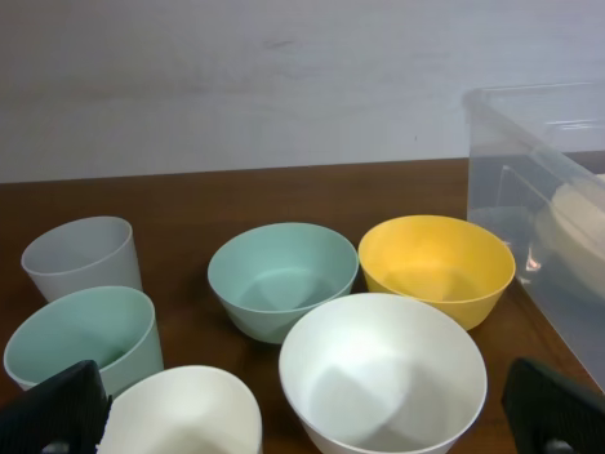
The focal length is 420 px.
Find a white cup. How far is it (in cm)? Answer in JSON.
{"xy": [80, 245], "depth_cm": 33.6}
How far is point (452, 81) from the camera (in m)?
0.555
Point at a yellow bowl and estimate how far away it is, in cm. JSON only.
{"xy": [435, 259], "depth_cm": 38.9}
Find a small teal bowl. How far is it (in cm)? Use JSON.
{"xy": [284, 268], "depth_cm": 39.3}
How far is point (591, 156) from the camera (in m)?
0.436
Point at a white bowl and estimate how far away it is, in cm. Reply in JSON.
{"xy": [383, 369], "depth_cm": 28.4}
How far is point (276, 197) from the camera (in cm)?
53.9
